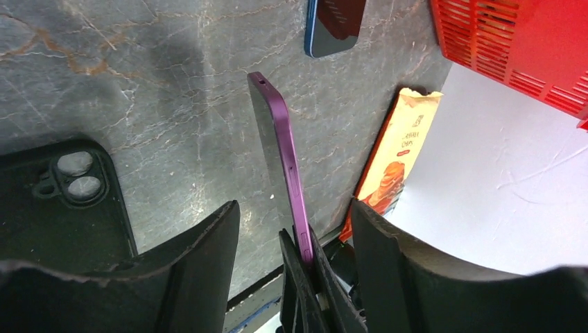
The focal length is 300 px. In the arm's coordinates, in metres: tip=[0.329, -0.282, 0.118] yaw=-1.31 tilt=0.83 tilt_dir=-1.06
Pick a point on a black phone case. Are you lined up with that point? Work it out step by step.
Black phone case: at (66, 232)
Spot straight below the gripper: (181, 126)
Gap right in the picture ≈ -0.087 m
Gap up in the picture ≈ -0.035 m
Picture right, in the arm's axes = (cos(yaw), sin(yaw)) = (cos(-1.31), sin(-1.31)) = (0.258, -0.966)
Picture up, in the arm's axes = (-sin(yaw), cos(yaw)) = (0.966, 0.258)
Move = gap right · picture right + gap up · picture up = -0.087 · (0.258, -0.966) + (-0.035) · (0.966, 0.258) = (-0.056, 0.075) m
Target = tip + move = (0.329, -0.282) + (-0.056, 0.075) = (0.273, -0.207) m
Length of the move = √((-0.056)² + 0.075²) = 0.094 m
Lined up (within 0.02 m)? 0.094 ≥ 0.02, so no
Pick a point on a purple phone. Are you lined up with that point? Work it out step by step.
Purple phone: at (270, 109)
Spot straight below the gripper: (181, 126)
Gap right in the picture ≈ 0.007 m
Gap up in the picture ≈ 0.044 m
Picture right, in the arm's axes = (cos(yaw), sin(yaw)) = (cos(-1.31), sin(-1.31)) = (0.258, -0.966)
Picture up, in the arm's axes = (-sin(yaw), cos(yaw)) = (0.966, 0.258)
Move = gap right · picture right + gap up · picture up = 0.007 · (0.258, -0.966) + 0.044 · (0.966, 0.258) = (0.044, 0.005) m
Target = tip + move = (0.329, -0.282) + (0.044, 0.005) = (0.373, -0.277) m
Length of the move = √(0.044² + 0.005²) = 0.044 m
Lined up (within 0.02 m)? 0.044 ≥ 0.02, so no
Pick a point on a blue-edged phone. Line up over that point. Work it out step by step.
Blue-edged phone: at (335, 15)
Spot straight below the gripper: (181, 126)
Gap right in the picture ≈ 0.152 m
Gap up in the picture ≈ 0.047 m
Picture right, in the arm's axes = (cos(yaw), sin(yaw)) = (cos(-1.31), sin(-1.31)) = (0.258, -0.966)
Picture up, in the arm's axes = (-sin(yaw), cos(yaw)) = (0.966, 0.258)
Move = gap right · picture right + gap up · picture up = 0.152 · (0.258, -0.966) + 0.047 · (0.966, 0.258) = (0.085, -0.135) m
Target = tip + move = (0.329, -0.282) + (0.085, -0.135) = (0.414, -0.417) m
Length of the move = √(0.085² + (-0.135)²) = 0.160 m
Lined up to begin with (within 0.02 m)? 0.160 ≥ 0.02, so no
